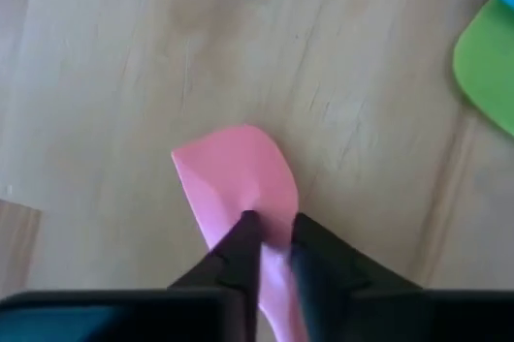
Query: If a scanner swept across the photo starting from its right edge, which would it reach first, the green spatula at pixel x=503, y=54 or the pink spatula at pixel x=235, y=172?
Result: the green spatula
Query: In a Ken Burns effect going from the pink spatula at pixel x=235, y=172 to the green spatula at pixel x=503, y=54, does the view drift right or left?
Result: right
